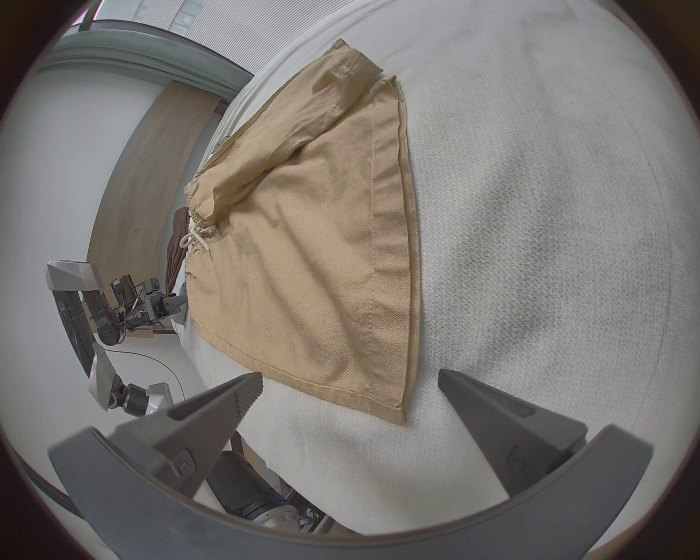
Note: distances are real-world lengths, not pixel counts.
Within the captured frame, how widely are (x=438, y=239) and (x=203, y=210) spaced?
377 millimetres

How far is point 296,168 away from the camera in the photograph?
0.520 ft

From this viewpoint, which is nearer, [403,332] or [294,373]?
[403,332]

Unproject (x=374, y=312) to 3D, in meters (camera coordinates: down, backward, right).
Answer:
(0.017, -0.101, 0.014)

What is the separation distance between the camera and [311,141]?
0.151 meters

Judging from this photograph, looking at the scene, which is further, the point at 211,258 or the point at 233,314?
the point at 211,258

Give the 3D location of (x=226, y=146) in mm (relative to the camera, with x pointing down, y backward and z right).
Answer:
(-297, -320, -271)

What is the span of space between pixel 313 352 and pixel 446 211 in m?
0.120

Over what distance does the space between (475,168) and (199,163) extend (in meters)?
1.335

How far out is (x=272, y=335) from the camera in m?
0.162

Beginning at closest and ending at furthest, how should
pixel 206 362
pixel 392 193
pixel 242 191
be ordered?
pixel 392 193, pixel 242 191, pixel 206 362

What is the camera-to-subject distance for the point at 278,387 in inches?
5.91

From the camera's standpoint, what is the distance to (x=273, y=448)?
0.505 ft

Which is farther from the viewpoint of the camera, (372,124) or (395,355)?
(372,124)

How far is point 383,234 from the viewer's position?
0.103m

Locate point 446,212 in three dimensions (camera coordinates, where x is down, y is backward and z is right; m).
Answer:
(-0.033, -0.082, 0.047)

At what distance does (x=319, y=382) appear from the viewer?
0.122 meters

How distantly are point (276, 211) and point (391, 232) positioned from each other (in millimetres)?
134

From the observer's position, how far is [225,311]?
24.1cm

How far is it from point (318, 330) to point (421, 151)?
0.130 meters

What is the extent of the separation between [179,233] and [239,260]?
42.9cm

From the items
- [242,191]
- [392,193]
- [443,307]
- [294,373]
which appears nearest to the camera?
[443,307]

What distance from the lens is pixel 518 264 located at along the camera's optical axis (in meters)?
0.062
